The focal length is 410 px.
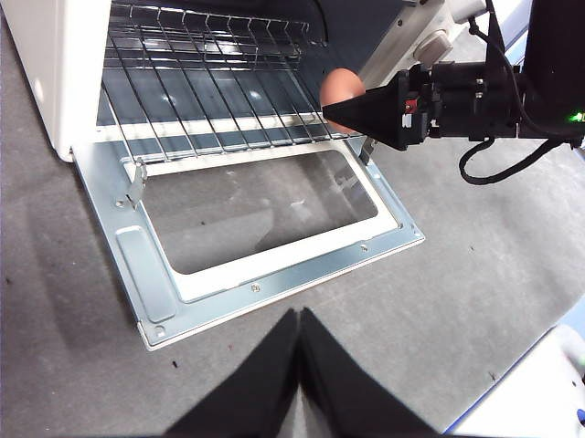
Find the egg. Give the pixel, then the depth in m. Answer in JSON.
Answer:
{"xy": [343, 88], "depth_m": 0.388}

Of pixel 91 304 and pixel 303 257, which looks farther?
pixel 303 257

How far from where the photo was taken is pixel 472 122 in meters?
0.318

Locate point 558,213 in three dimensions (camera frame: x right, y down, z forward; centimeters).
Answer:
(43.0, -1.1, 69.4)

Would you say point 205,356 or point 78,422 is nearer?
point 78,422

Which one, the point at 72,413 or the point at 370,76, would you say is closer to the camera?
the point at 72,413

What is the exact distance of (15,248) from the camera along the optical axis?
0.289 m

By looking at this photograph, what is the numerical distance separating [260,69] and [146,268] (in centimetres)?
30.0

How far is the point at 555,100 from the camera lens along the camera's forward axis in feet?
0.899

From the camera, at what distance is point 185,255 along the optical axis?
0.346 metres

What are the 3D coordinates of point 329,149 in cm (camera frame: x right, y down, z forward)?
(3.6, -8.4, 49.3)

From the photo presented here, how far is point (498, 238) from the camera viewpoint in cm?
57.4

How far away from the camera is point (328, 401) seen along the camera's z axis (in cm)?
7.3

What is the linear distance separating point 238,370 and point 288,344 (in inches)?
0.60

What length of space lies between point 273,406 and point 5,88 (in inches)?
15.42

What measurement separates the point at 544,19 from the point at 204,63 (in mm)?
323

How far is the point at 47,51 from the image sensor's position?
259 millimetres

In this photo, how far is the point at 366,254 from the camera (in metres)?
0.382
